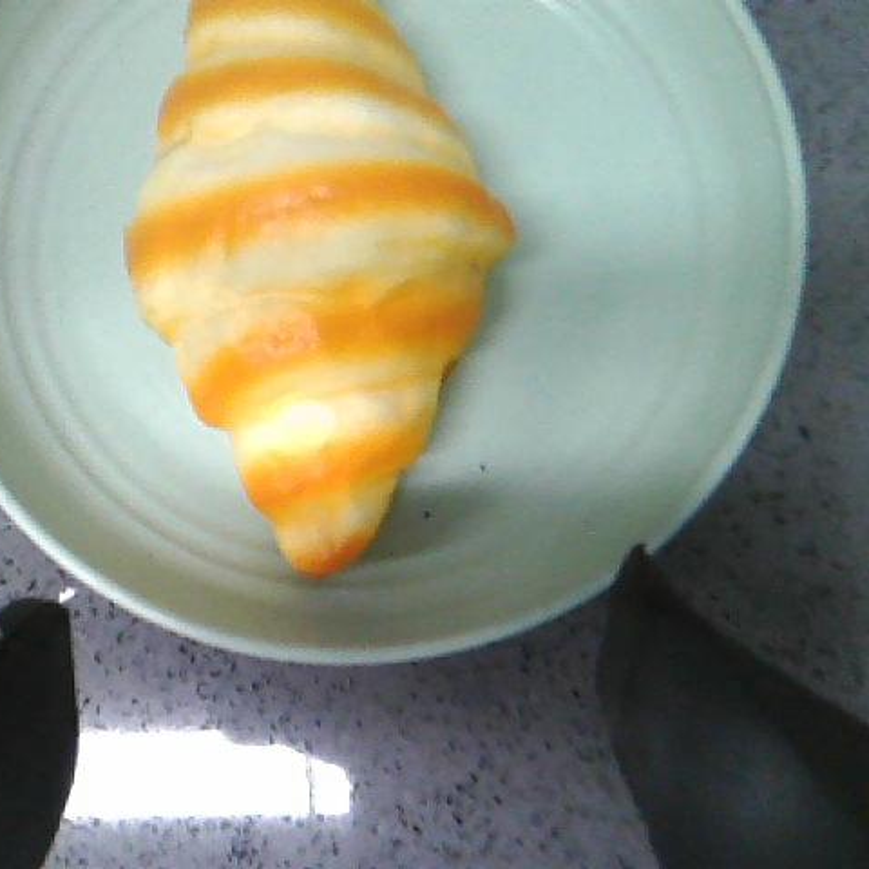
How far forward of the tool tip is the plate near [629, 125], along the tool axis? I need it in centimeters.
12.8 centimeters
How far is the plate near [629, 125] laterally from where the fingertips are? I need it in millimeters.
Right 71 millimeters
